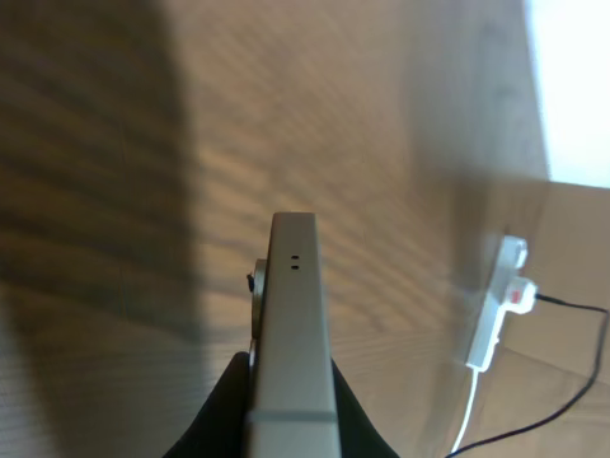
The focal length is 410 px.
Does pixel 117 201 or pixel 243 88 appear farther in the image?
pixel 243 88

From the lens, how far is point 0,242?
0.090 meters

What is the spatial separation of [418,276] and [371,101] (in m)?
0.180

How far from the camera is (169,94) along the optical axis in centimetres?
11.8

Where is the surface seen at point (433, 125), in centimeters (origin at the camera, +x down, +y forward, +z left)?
(-7.4, 29.9, -9.1)

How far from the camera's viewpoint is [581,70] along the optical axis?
53.6cm

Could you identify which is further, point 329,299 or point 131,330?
point 329,299

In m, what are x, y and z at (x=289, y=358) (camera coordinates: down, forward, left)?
(0.022, 0.070, 0.003)

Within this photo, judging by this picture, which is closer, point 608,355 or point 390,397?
point 390,397

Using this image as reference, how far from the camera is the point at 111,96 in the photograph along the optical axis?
0.340 feet

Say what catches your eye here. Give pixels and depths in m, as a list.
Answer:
- socket strip [497,312]: 0.621 m
- phone [294,305]: 0.082 m

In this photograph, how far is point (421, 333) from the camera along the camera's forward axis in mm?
398

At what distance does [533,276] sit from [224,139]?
1028mm

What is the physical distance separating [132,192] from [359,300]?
0.585 ft

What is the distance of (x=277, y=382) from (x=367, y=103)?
17.7cm

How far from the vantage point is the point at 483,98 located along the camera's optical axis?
0.386m

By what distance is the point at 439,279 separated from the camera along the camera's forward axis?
15.92 inches

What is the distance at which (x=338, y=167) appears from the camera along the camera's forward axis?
205 mm
